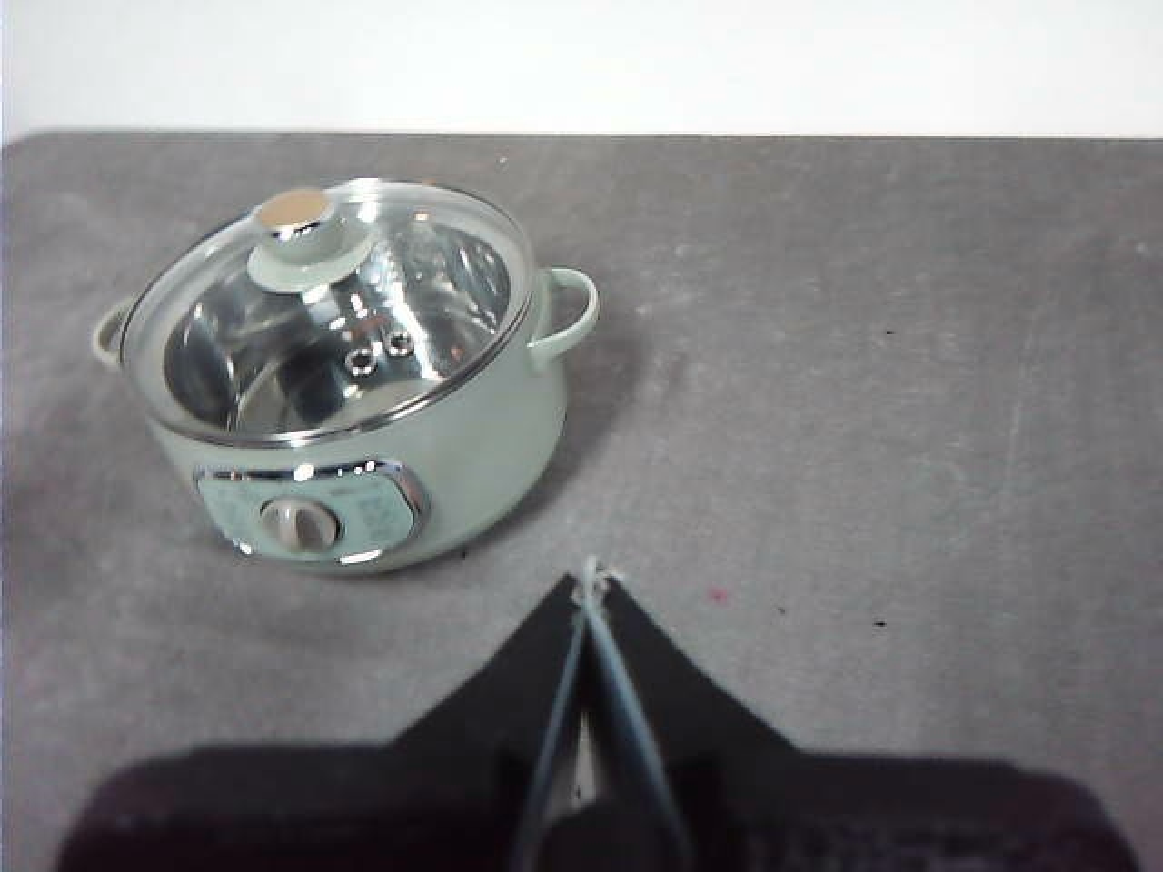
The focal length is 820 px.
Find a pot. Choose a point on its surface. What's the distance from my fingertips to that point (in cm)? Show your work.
Where the fingertips would meet: at (602, 630), depth ~ 12.3 cm
Pot: at (340, 367), depth ~ 54.6 cm
Forward = object depth - fingertip depth = 54.6 - 12.3 = 42.3 cm
Right of the fingertips ~ -17.1 cm
Down from the fingertips ~ -7.4 cm
Distance = sqrt(forward**2 + right**2 + down**2) = sqrt(42.3**2 + (-17.1)**2 + (-7.4)**2) = 46.2 cm
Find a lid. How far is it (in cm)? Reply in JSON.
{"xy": [346, 304], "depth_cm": 53.3}
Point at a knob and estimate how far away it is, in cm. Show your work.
Position in the image: (297, 522)
Edges: (262, 525), (338, 525)
Span in pixels = 338 - 262 = 76 px
Real span ~ 3.9 cm
Depth = focal length * real span / span in pixels = 820 * 3.9 / 76 = 42.1 cm
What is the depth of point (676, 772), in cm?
7.2
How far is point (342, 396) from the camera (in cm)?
55.3
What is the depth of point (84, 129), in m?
0.974
